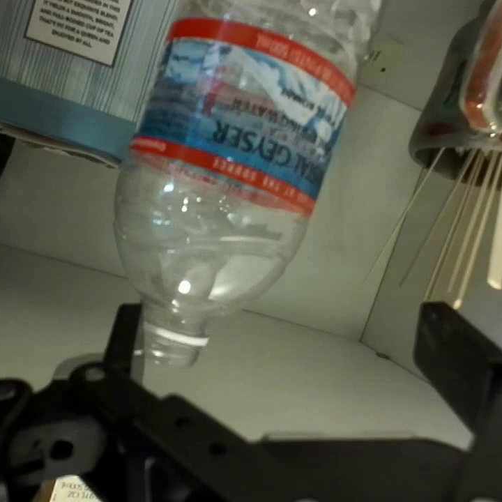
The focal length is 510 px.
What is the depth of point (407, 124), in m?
0.430
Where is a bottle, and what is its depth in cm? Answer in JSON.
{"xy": [223, 169], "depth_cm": 13.9}
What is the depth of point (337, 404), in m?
0.258
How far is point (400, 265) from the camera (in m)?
0.435
